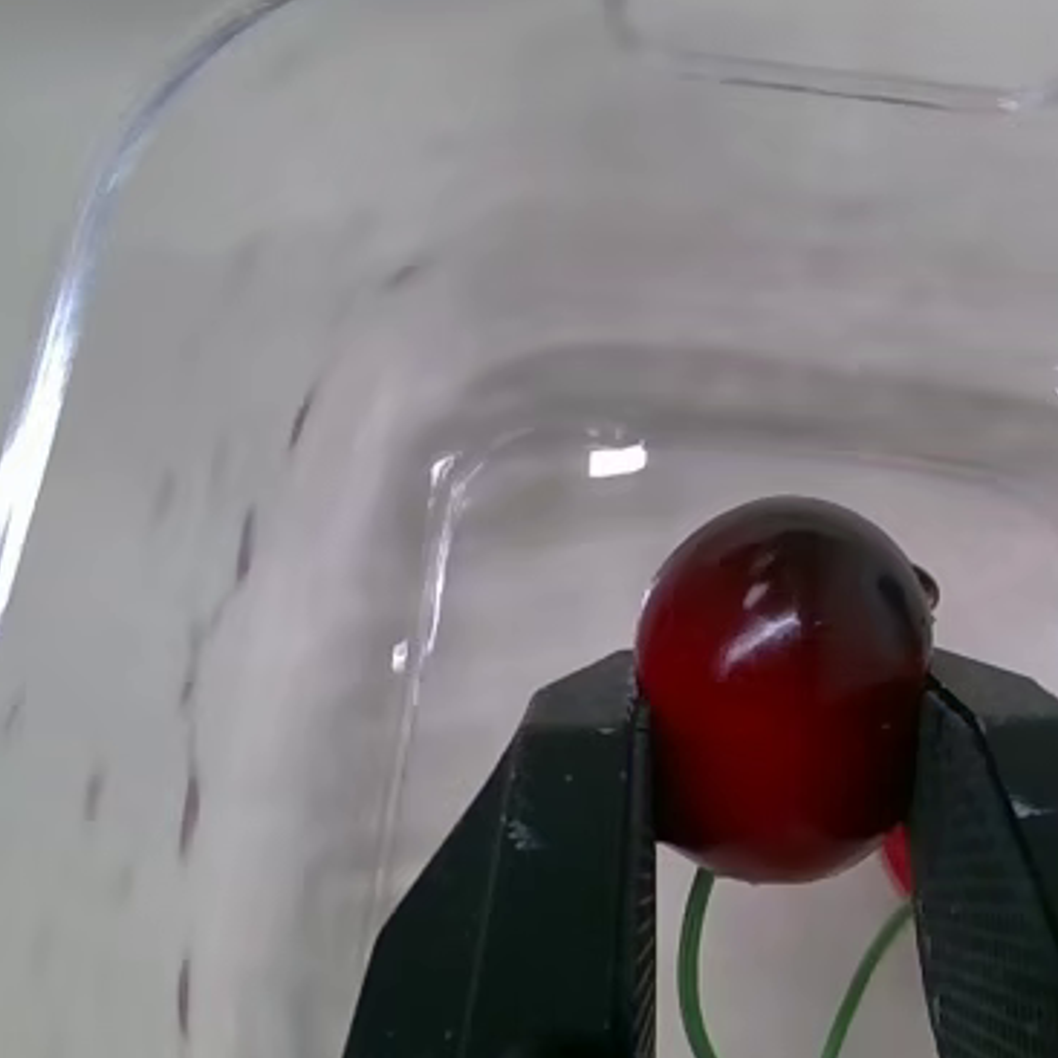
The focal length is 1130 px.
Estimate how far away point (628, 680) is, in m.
0.092
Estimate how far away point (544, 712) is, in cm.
8.3
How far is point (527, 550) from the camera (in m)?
0.172
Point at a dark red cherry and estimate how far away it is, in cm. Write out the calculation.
Location: (784, 686)
Endpoints: (784, 498), (784, 880)
Size in pixels = 880 - 498 = 382 px
Real size ≈ 3.0 cm
Depth = focal length · real size / size in pixels = 1130 · 3.0 / 382 = 8.9 cm
